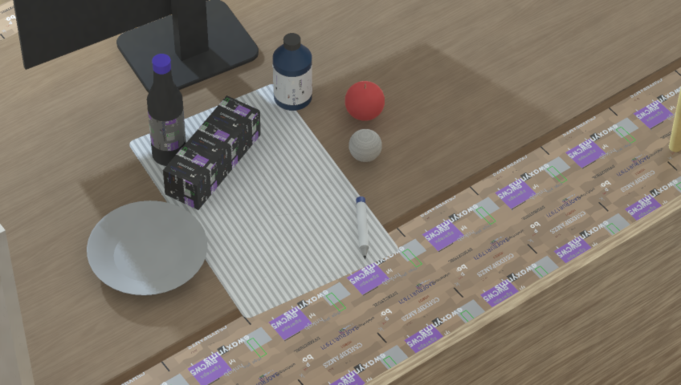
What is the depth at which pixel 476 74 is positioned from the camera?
3.63 m

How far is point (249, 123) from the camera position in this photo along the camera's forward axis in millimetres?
3471

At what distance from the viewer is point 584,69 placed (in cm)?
364.4

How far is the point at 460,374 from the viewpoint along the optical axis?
10.073 ft

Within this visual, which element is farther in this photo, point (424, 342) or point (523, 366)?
point (424, 342)

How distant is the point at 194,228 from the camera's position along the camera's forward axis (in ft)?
11.08

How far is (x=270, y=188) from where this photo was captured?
3.46 m

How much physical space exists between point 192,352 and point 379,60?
85.9 cm

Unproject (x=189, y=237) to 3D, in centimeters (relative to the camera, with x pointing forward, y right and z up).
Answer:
(337.6, -24.9, -7.4)

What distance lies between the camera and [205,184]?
3.41 metres

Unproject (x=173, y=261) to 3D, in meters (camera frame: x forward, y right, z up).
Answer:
(3.353, -0.274, -0.113)

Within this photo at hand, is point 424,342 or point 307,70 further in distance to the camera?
point 424,342

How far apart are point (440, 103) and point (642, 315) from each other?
1.769 feet

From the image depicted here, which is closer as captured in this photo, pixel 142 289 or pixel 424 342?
pixel 142 289

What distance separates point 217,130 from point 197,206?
13.8 cm

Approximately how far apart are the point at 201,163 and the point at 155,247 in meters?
0.16

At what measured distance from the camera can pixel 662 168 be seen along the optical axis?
4.51 metres
